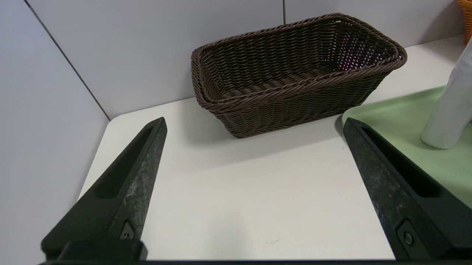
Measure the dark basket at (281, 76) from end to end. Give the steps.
True size ≈ 29.0 cm
Endpoints: (196, 97), (403, 48)
Apparent size = √((403 − 196)² + (97 − 48)²) = 213 px
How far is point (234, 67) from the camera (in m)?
0.467
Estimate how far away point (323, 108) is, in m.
0.368
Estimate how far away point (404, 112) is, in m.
0.364
